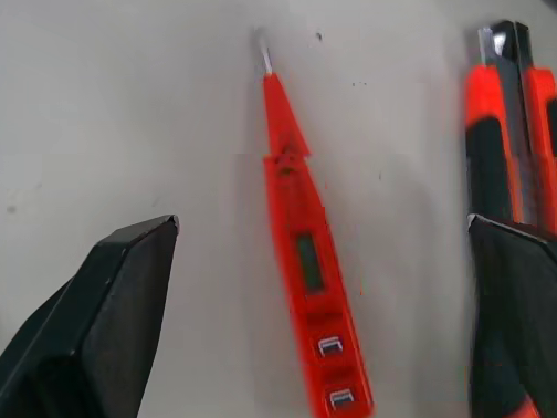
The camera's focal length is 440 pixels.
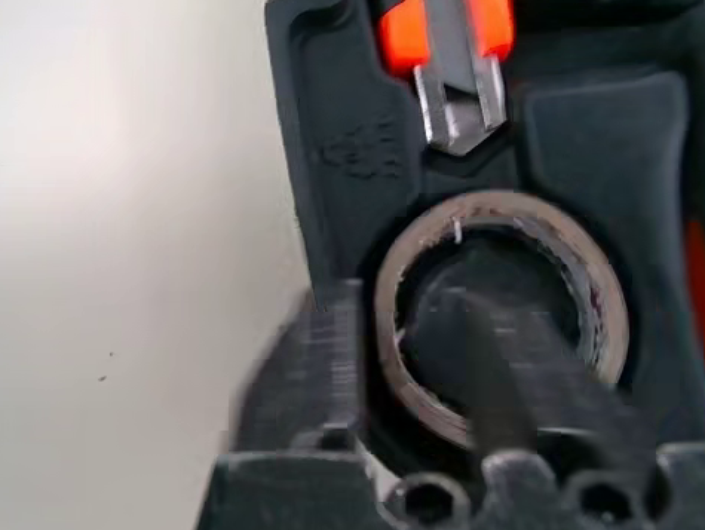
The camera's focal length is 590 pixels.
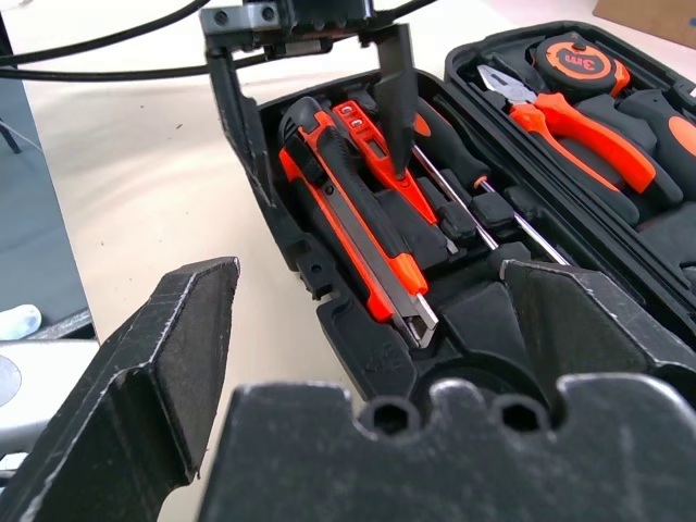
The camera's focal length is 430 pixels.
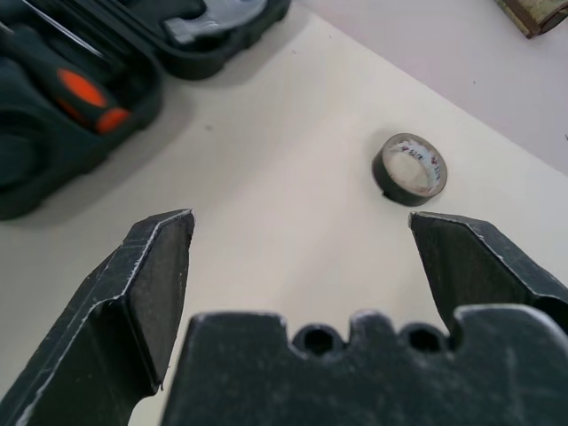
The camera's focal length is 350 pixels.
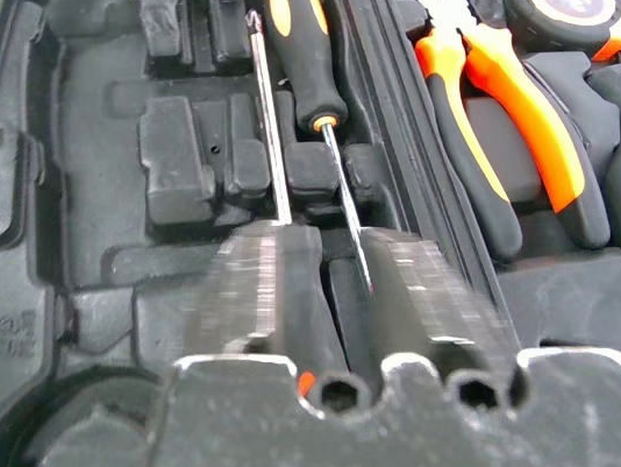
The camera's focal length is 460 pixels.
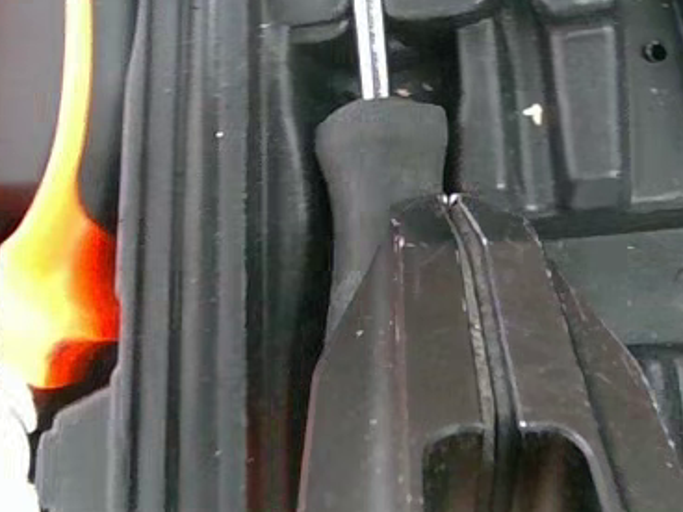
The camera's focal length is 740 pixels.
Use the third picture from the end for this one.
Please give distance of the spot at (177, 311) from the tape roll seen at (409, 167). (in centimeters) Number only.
22.5
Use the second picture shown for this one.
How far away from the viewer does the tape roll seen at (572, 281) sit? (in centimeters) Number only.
11.9
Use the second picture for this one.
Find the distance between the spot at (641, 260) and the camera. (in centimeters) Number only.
11.7
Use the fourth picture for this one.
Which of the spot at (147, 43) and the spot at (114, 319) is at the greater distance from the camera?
spot at (147, 43)
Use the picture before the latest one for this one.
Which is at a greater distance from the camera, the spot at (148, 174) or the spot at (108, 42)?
spot at (108, 42)
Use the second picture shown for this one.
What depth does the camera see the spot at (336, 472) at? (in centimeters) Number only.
6.0
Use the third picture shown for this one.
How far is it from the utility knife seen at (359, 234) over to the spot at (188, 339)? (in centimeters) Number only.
14.9
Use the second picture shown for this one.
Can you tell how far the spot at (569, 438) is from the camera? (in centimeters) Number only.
7.3
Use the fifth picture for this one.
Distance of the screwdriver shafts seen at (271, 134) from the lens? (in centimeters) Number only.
16.6
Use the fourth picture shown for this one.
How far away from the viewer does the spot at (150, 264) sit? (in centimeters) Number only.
6.7
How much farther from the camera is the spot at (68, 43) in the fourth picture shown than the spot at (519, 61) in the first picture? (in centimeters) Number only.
8.7
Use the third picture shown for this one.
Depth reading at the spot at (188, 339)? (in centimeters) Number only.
7.0
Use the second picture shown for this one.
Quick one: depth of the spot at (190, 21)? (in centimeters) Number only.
15.1
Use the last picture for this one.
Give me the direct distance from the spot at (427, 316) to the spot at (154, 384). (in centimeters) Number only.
5.1
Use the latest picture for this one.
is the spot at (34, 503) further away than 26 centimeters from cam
no
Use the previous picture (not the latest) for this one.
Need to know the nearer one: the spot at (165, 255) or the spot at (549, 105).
spot at (165, 255)
